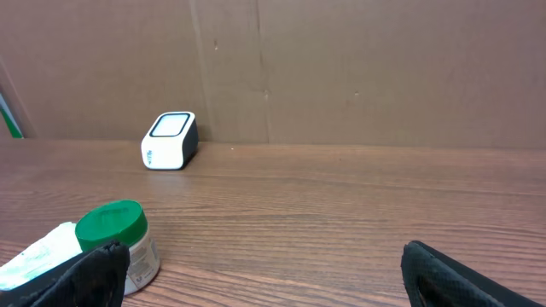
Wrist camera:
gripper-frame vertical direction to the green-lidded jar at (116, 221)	Down
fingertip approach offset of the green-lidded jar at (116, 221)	15.8 centimetres
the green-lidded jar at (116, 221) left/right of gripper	Left
